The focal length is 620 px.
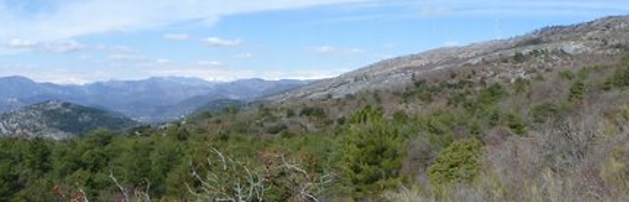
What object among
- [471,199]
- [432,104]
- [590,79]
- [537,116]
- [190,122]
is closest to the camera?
[471,199]

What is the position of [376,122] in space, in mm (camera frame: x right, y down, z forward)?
(3079, 1089, 32261)

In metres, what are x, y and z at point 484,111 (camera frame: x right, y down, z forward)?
(10.01, 0.66, 38.63)

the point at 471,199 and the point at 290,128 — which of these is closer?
the point at 471,199

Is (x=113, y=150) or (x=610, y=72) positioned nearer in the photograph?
(x=113, y=150)

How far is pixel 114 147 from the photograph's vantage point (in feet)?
131

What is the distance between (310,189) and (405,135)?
29.7 metres

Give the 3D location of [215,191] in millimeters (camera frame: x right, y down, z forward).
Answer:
(-791, 718, 4854)

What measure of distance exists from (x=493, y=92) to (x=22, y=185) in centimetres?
3757

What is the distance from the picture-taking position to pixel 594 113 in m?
24.9

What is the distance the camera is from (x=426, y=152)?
103ft

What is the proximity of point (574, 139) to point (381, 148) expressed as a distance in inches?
524

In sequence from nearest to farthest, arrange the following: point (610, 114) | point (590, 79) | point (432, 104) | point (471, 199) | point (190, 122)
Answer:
1. point (471, 199)
2. point (610, 114)
3. point (590, 79)
4. point (432, 104)
5. point (190, 122)

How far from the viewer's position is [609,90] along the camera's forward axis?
1560 inches

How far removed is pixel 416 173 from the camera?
29.7 metres

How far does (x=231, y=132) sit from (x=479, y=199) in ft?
175

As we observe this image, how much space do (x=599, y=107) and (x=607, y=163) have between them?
1844 cm

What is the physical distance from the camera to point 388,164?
28548 mm

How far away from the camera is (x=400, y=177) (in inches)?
1089

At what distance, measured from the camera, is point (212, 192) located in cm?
536

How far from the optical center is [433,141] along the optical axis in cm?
3254

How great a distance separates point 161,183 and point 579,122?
2180cm

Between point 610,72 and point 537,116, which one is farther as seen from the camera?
point 610,72
